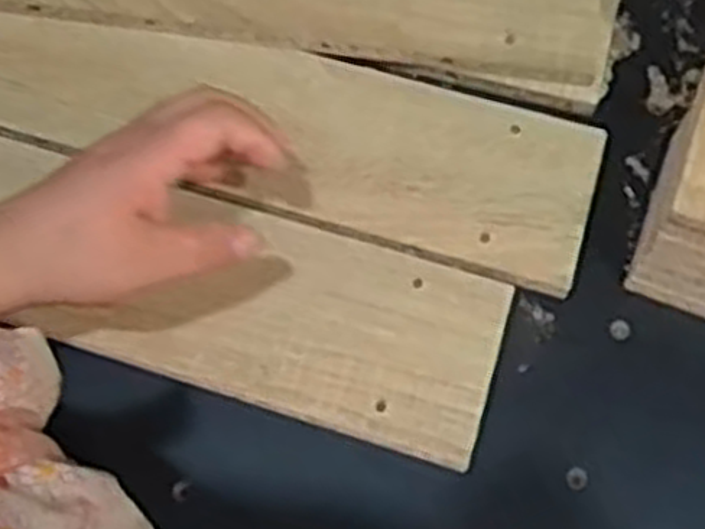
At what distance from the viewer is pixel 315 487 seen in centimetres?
50.7

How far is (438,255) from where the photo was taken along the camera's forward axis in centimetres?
54.1

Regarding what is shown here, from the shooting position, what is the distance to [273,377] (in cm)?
51.7

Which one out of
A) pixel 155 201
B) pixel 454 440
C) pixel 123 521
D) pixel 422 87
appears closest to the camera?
pixel 123 521

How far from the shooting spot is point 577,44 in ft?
1.868

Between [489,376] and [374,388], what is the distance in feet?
0.176

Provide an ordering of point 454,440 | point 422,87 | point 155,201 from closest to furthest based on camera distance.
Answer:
point 155,201
point 454,440
point 422,87

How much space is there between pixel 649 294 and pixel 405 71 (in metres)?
0.169

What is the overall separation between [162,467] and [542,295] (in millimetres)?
200

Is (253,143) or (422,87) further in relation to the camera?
(422,87)

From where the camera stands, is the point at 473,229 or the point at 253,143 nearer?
the point at 253,143

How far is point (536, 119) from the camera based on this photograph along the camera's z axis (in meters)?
0.569

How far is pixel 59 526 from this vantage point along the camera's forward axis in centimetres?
33.1

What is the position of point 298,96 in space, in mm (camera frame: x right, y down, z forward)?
(-29, -89, 573)

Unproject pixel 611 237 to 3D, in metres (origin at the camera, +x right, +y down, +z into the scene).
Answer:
(0.129, -0.014, 0.552)

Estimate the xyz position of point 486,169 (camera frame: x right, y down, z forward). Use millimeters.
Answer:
(68, -48, 559)

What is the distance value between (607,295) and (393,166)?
0.123 meters

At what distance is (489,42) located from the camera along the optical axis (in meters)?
0.574

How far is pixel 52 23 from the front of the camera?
1.932 ft

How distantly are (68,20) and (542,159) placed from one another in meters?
0.268

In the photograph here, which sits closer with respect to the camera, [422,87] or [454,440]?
[454,440]

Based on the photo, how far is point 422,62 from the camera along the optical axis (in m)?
0.578

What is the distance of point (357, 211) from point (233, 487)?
0.148 m
